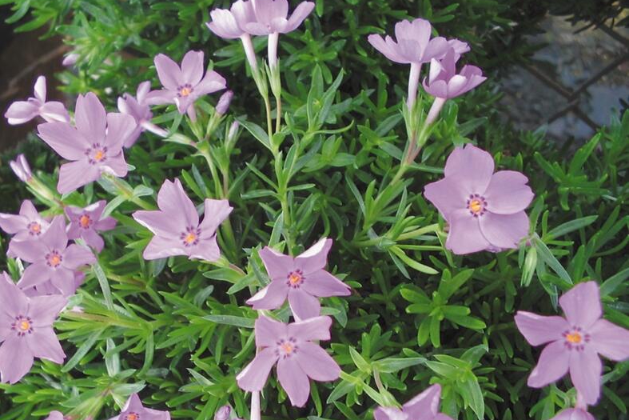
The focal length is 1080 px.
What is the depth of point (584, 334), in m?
0.20
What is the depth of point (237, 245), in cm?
26.7
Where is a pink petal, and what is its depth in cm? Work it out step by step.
Position in the image: (540, 327)
Opposite edges: (514, 322), (567, 329)
Span in pixels = sqrt((567 - 514)^2 + (329 - 322)^2) = 53 px
Actual span ≈ 1.0 cm
Distance from the camera = focal length * actual span / span in pixels = 1080 * 1.0 / 53 = 20.4 cm
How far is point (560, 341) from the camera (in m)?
0.20
